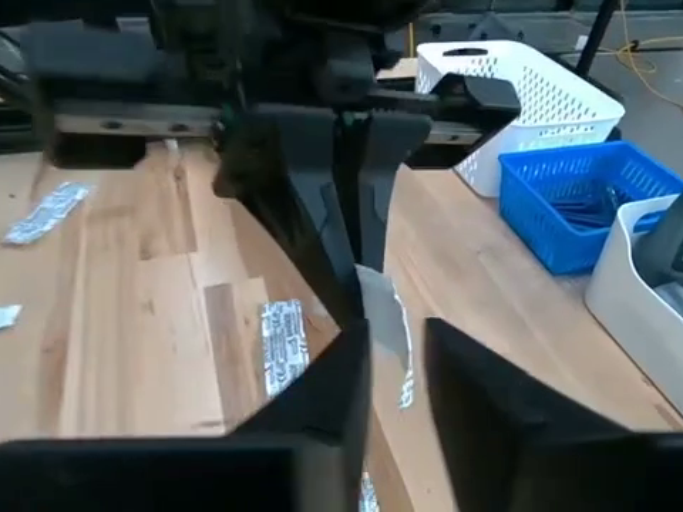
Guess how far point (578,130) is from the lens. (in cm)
41.8cm.
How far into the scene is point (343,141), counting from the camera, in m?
0.174m.
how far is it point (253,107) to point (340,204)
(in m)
0.047m.
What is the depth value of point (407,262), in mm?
381mm.
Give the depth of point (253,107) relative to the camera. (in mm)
147mm.
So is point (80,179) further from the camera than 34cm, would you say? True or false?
True.
